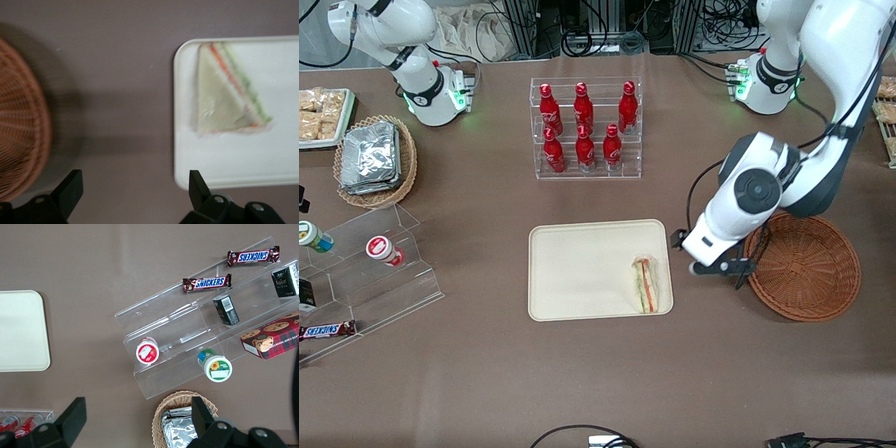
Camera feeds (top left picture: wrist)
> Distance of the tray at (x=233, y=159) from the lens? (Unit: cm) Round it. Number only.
34
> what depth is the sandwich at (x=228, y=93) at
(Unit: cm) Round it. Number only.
31
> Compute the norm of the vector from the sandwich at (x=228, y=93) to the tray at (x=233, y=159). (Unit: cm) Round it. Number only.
13
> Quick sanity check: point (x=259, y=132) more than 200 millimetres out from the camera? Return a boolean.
True
